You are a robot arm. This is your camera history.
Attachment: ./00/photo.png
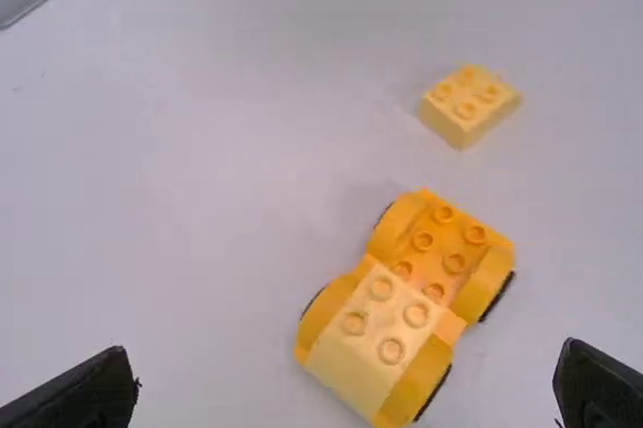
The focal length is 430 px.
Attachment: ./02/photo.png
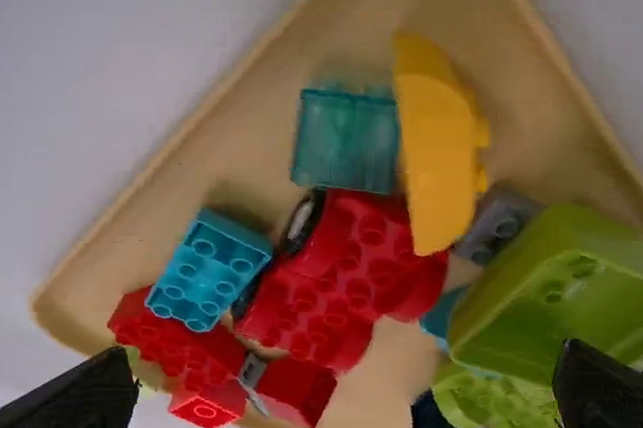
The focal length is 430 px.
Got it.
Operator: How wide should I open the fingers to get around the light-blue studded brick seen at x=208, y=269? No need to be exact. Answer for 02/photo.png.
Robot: 32 mm.
